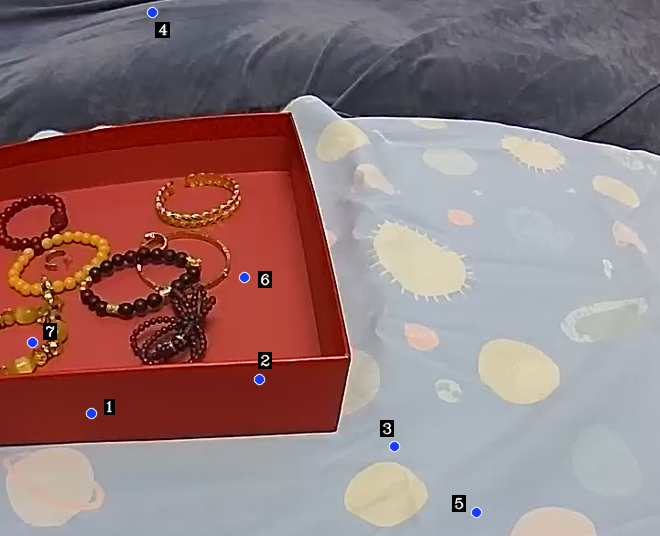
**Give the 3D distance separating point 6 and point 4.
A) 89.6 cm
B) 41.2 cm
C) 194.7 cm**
A) 89.6 cm

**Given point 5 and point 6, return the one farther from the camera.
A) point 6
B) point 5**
A) point 6

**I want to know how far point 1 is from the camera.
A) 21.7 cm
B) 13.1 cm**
A) 21.7 cm

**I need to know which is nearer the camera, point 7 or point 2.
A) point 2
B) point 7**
A) point 2

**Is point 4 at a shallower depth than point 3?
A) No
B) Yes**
A) No

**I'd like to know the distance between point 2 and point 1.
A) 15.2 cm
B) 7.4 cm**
B) 7.4 cm

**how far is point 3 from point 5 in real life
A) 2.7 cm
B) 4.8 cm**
B) 4.8 cm

